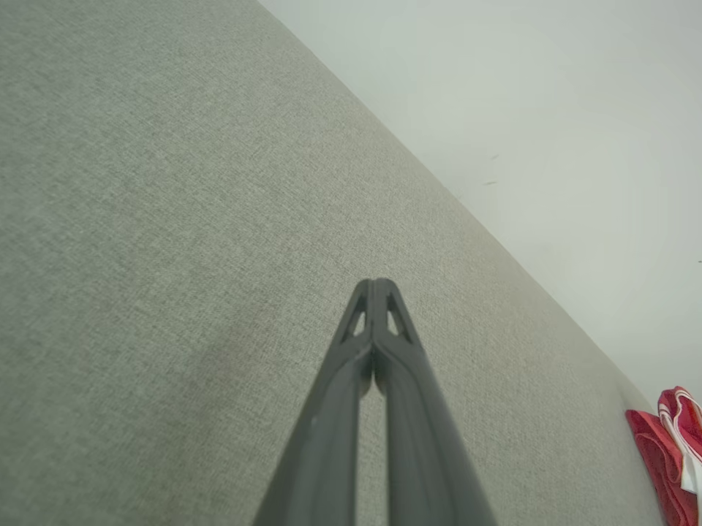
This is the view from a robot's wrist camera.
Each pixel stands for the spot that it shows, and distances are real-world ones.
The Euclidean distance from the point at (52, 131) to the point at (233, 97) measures 4.1 inches.
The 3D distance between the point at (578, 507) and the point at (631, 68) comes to 20.5 inches.
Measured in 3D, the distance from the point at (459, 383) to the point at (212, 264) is 6.4 inches.
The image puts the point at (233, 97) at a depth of 8.7 inches.
